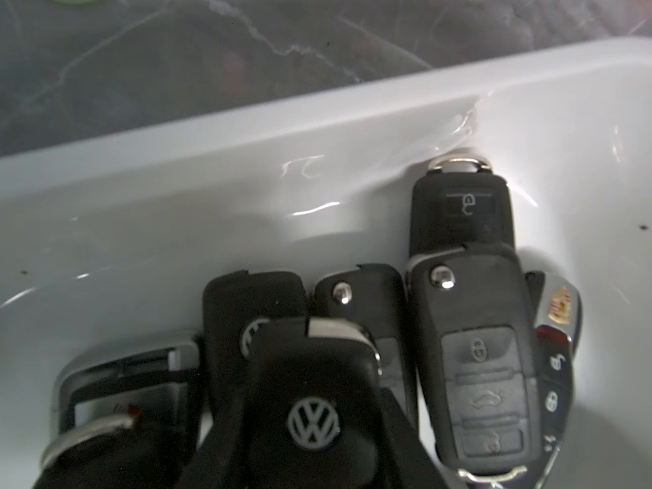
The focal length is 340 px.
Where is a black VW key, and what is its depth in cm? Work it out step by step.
Position in the image: (311, 411)
Edges: (247, 414), (380, 414)
Size in the image = 380 - 247 = 133 px
Real size ≈ 2.9 cm
Depth = focal length × real size / size in the image = 340 × 2.9 / 133 = 7.4 cm
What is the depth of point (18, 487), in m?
0.10
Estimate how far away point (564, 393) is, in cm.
11.6
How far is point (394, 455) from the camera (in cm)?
6.9
